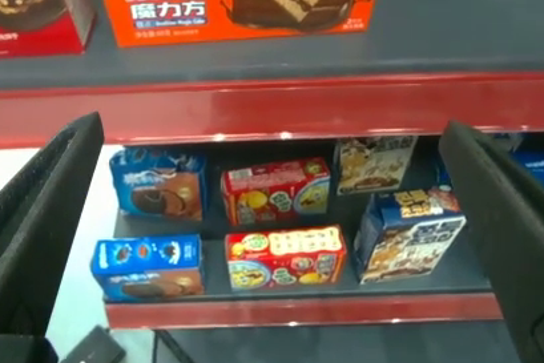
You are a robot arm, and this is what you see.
Q: Sanity check: how long is the dark blue cracker box at x=146, y=269 really in inches?
A: 5.0
Q: What's the camera depth reading for the dark blue cracker box at x=146, y=269 in inches?
A: 19.9
